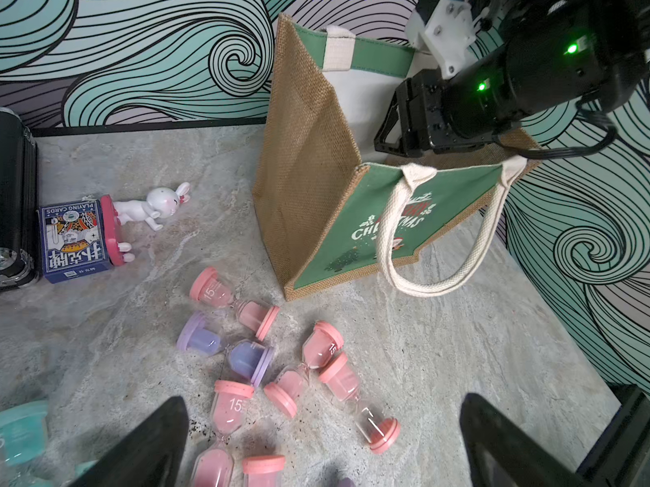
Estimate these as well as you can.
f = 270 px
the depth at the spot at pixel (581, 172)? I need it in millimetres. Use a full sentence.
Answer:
The z-distance from the camera to the spot at pixel (581, 172) is 515 millimetres.
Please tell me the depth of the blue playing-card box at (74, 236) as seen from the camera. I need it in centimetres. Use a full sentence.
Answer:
In camera coordinates, the blue playing-card box at (74, 236) has a depth of 31.9 centimetres.
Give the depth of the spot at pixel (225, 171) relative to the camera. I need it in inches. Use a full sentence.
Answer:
The estimated depth of the spot at pixel (225, 171) from the camera is 18.0 inches.
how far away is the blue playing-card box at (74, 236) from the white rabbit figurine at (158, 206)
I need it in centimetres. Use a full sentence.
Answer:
The 3D distance between the white rabbit figurine at (158, 206) and the blue playing-card box at (74, 236) comes to 9.4 centimetres.
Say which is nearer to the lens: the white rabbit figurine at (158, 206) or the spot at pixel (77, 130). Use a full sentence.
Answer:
Comparing the white rabbit figurine at (158, 206) and the spot at pixel (77, 130), the smaller distance from the camera belongs to the white rabbit figurine at (158, 206).
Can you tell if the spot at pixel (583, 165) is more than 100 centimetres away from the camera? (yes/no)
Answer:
no
